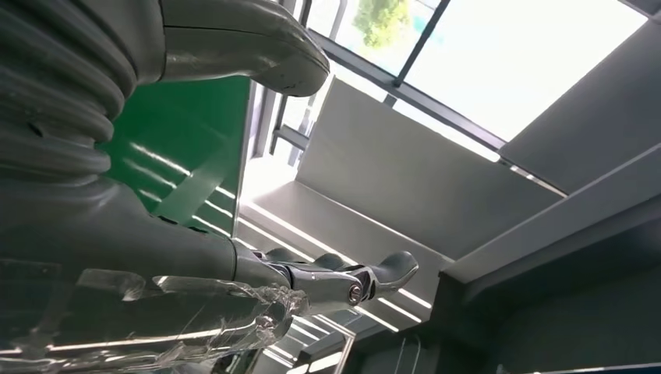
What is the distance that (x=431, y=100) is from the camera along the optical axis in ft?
10.135

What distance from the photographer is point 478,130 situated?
122.18 inches
